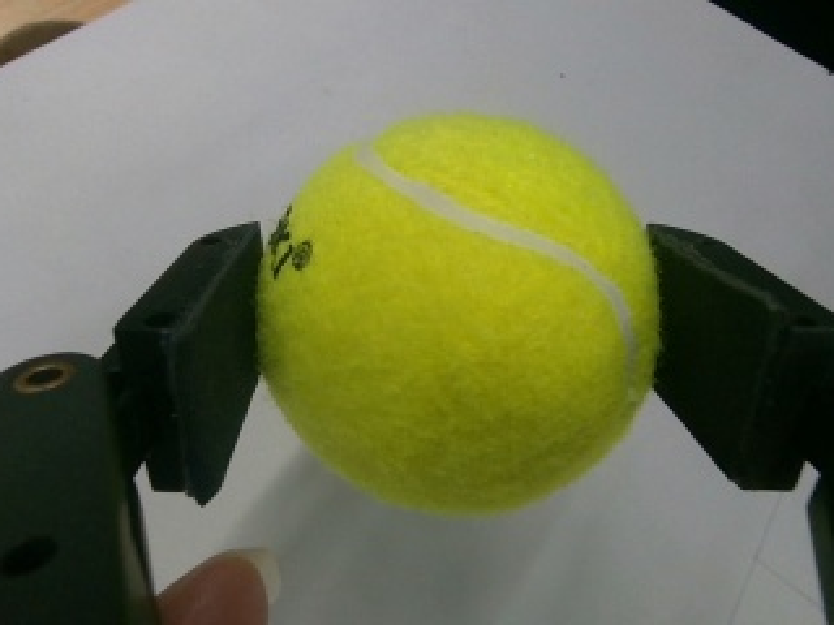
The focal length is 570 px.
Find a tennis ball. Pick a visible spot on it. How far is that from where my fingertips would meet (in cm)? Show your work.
Where the fingertips would meet: pixel (439, 288), depth ≈ 10.8 cm
Tennis ball: pixel (457, 311), depth ≈ 8.0 cm
Forward = object depth − fingertip depth = 8.0 − 10.8 = -2.8 cm
Right of the fingertips ≈ 0.1 cm
Down from the fingertips ≈ 0.4 cm
Total distance = √(forward² + right² + down²) = √((-2.8)² + 0.1² + 0.4²) = 2.8 cm
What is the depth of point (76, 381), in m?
0.072
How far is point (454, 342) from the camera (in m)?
0.080
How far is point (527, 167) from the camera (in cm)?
8.7
